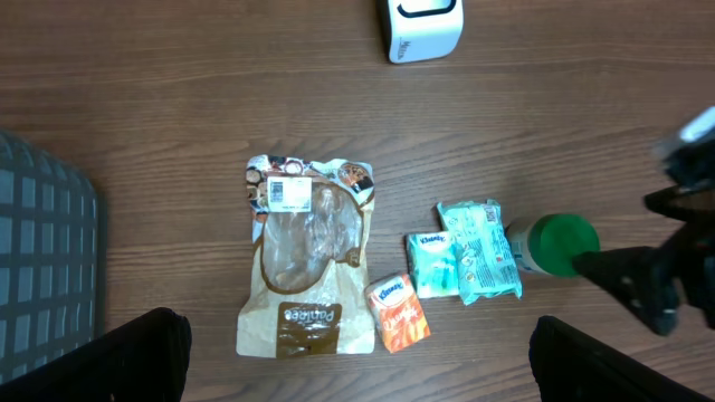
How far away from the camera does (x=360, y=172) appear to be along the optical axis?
0.43 meters

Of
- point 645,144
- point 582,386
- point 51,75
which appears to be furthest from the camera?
point 645,144

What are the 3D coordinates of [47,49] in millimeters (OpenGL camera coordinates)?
(-387, 189, -445)

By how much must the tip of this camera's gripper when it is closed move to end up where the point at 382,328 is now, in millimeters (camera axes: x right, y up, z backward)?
(26, -106, -303)

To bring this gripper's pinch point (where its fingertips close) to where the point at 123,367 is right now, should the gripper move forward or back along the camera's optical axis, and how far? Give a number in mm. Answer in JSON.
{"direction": "back", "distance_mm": 22}

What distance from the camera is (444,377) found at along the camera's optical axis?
0.43 m

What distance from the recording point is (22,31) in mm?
446

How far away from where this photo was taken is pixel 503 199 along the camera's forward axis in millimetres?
463

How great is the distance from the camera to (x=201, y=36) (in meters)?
0.46

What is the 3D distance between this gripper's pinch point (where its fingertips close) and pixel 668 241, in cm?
25.7

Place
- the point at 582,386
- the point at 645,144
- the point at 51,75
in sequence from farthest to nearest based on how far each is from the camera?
the point at 645,144, the point at 51,75, the point at 582,386

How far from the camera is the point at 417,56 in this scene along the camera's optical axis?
1.535 ft

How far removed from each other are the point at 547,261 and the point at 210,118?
0.42m

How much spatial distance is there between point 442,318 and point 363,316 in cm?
10.2

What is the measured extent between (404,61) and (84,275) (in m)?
0.44

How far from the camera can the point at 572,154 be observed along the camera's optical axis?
18.85 inches

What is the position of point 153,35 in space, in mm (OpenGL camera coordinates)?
(-263, 213, -458)

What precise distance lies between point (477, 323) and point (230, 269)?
0.30m

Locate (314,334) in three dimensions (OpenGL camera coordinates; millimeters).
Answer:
(-50, -147, -403)

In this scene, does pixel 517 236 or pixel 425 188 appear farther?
pixel 425 188

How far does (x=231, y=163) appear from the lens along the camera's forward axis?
0.44m

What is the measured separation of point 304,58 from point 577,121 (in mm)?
374

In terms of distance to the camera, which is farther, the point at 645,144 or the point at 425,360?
the point at 645,144

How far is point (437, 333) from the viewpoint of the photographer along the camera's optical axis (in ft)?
1.42

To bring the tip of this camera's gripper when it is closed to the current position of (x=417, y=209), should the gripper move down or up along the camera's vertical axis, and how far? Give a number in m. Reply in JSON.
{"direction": "up", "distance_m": 0.025}

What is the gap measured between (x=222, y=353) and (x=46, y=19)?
1.535 feet
